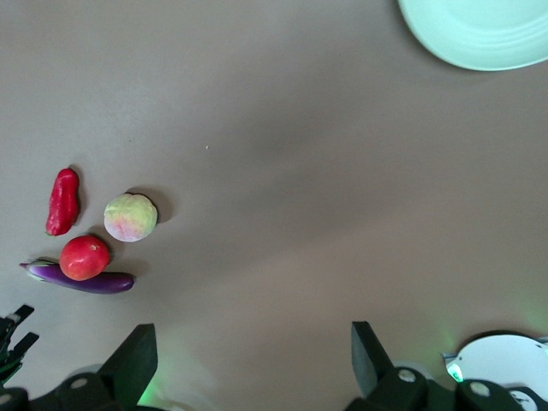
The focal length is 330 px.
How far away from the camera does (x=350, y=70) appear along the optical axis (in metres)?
0.389

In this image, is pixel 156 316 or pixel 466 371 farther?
pixel 156 316

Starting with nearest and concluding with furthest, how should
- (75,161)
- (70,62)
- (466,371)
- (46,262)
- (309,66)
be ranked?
(309,66) → (70,62) → (75,161) → (466,371) → (46,262)

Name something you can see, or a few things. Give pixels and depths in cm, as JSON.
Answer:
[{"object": "chili", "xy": [62, 200], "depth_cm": 53.4}, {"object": "green plate", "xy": [479, 30], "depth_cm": 34.1}]

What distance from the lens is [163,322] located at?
0.714 metres

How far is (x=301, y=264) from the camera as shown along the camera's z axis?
563 millimetres

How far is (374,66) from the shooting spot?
1.254 ft

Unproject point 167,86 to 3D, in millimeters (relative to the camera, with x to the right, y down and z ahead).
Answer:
(-144, -160, 436)

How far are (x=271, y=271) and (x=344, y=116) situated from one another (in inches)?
11.72

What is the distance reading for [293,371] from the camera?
732 mm

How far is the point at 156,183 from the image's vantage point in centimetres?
52.3

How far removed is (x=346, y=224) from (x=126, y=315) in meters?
0.531

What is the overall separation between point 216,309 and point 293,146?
387 millimetres

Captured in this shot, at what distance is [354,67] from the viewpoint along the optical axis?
0.386 meters

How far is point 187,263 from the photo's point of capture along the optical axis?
606 mm

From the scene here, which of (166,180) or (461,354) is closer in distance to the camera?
(166,180)

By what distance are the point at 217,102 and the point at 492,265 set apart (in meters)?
0.472

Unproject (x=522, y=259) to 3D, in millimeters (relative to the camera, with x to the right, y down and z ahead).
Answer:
(367, 79, 488)
